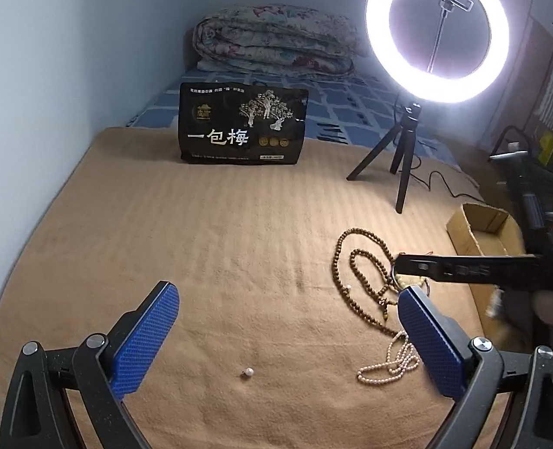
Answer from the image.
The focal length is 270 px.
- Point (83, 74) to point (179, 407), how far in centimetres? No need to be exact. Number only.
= 60
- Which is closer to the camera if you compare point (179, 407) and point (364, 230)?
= point (179, 407)
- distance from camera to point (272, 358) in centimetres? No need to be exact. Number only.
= 27
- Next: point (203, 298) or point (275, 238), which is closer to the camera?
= point (203, 298)
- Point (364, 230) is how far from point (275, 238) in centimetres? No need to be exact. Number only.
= 15
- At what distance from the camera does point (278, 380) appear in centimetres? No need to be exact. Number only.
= 25
